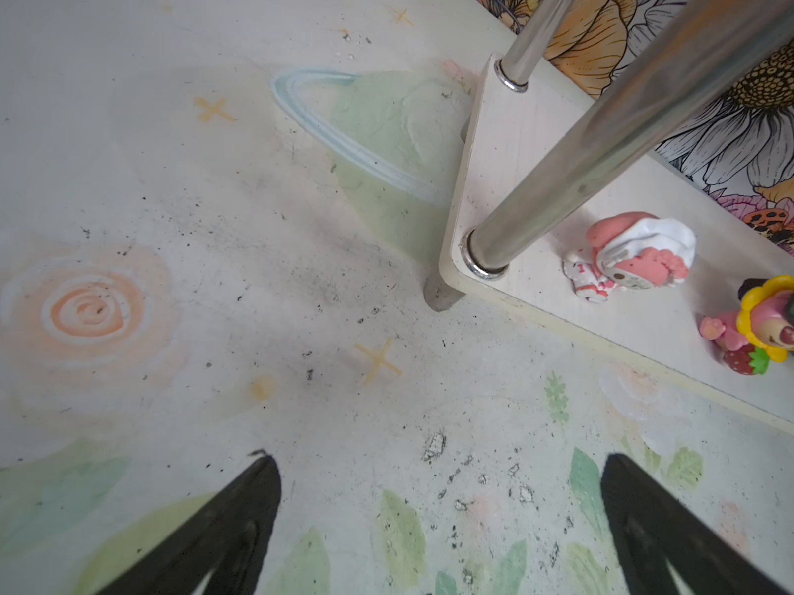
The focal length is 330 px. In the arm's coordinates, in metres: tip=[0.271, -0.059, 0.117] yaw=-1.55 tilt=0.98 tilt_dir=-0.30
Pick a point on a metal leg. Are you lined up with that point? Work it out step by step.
Metal leg: at (695, 58)
Spot straight below the gripper: (357, 469)
Error right in the picture ≈ 0.035 m
Error up in the picture ≈ 0.088 m
Picture right, in the arm's axes = (cos(yaw), sin(yaw)) = (cos(-1.55), sin(-1.55)) = (0.021, -1.000)
Picture up, in the arm's axes = (-sin(yaw), cos(yaw)) = (1.000, 0.021)
Move = error right × picture right + error up × picture up = 0.035 × (0.021, -1.000) + 0.088 × (1.000, 0.021) = (0.089, -0.033) m
Target = tip + move = (0.271, -0.059) + (0.089, -0.033) = (0.360, -0.092) m
Length of the move = √(0.089² + (-0.033)²) = 0.095 m
Lined up (within 0.02 m)? 0.095 ≥ 0.02, so no
